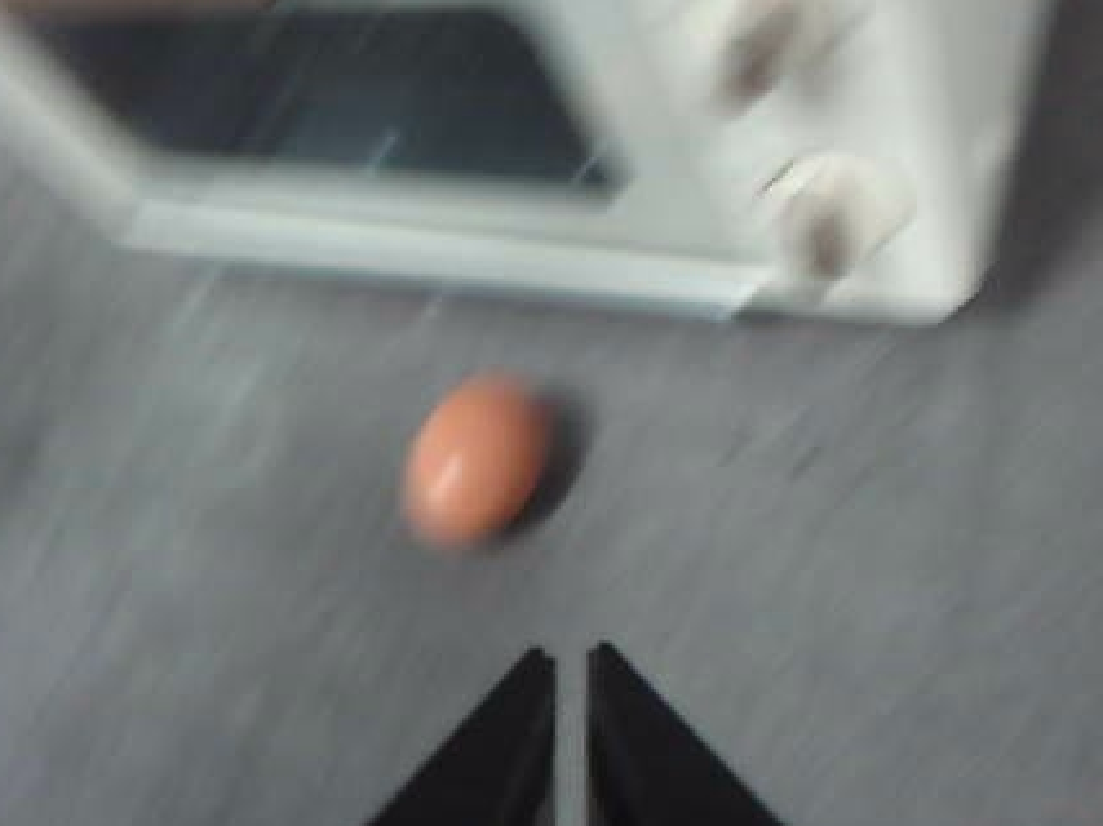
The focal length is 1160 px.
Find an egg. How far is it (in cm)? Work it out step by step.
Location: (479, 455)
Edges: (421, 427), (528, 499)
Size in the image = sqrt((528 - 421)^2 + (499 - 427)^2) = 129 px
Physical size: about 4.4 cm
Depth = focal length * physical size / size in the image = 1160 * 4.4 / 129 = 39.6 cm
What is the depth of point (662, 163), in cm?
34.4
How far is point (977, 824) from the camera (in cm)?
30.3
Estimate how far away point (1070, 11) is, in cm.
43.4
